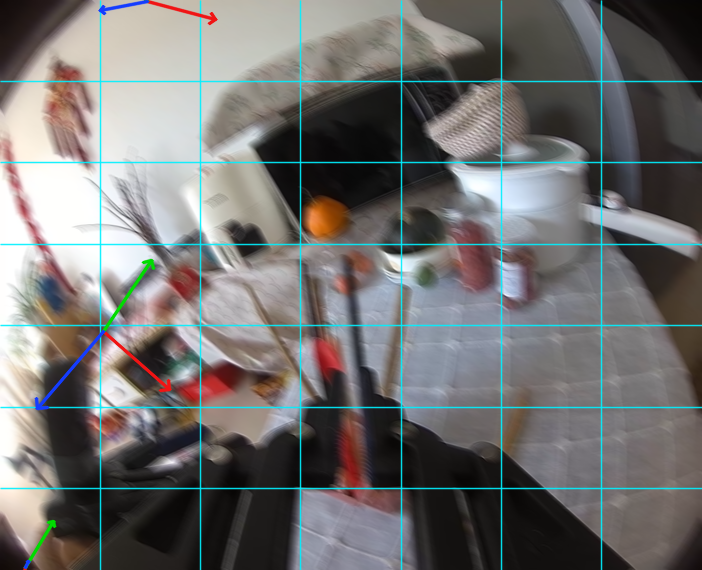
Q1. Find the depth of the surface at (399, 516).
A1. 20.9 cm

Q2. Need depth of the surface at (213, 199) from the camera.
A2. 55.0 cm

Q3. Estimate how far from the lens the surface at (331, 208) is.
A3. 45.4 cm

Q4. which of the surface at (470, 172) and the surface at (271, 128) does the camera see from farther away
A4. The surface at (271, 128)

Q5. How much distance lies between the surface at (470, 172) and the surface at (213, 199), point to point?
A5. 55.3 cm

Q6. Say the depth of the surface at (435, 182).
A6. 54.1 cm

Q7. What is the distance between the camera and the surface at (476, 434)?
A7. 24.4 cm

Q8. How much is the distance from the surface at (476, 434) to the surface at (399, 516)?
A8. 11.7 cm

